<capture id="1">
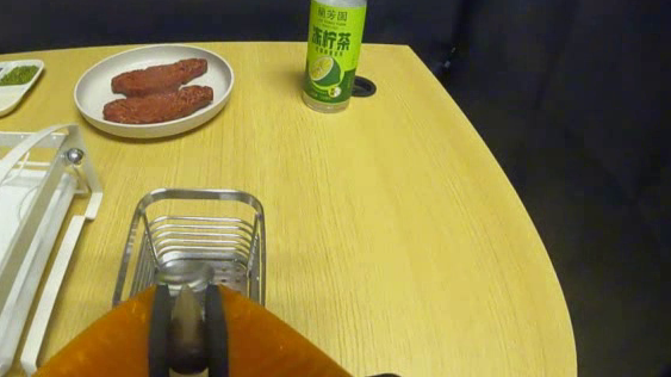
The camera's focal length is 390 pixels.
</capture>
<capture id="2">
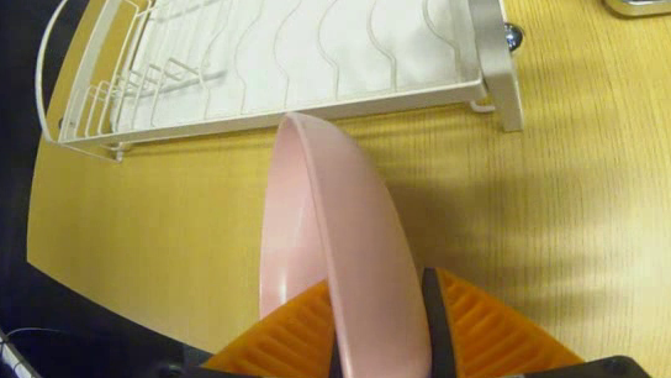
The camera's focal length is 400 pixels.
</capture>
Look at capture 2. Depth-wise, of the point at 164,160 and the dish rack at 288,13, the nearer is the dish rack at 288,13.
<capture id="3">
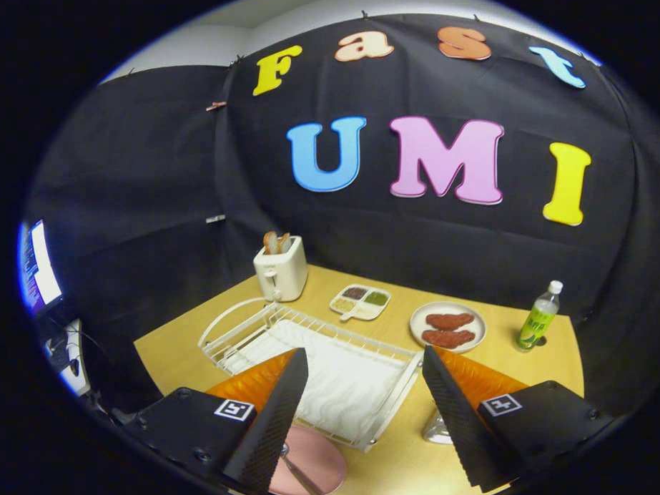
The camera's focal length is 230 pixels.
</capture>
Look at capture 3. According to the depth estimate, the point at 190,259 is 1023 millimetres from the camera.
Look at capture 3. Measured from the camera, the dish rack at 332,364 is 439 millimetres away.
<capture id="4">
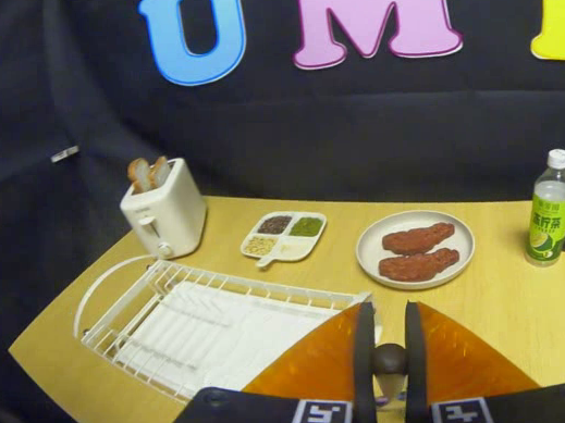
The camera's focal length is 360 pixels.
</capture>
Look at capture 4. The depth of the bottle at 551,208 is 380 millimetres.
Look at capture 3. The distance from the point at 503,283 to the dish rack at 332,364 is 636 millimetres.
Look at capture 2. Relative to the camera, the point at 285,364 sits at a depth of 91 millimetres.
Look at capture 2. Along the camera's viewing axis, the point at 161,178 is 368 millimetres out.
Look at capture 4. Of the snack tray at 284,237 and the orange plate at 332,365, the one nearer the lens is the orange plate.
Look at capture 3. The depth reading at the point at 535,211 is 510 millimetres.
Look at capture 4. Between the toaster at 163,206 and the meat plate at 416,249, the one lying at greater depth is the toaster.
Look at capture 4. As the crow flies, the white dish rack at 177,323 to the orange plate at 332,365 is 534 millimetres.
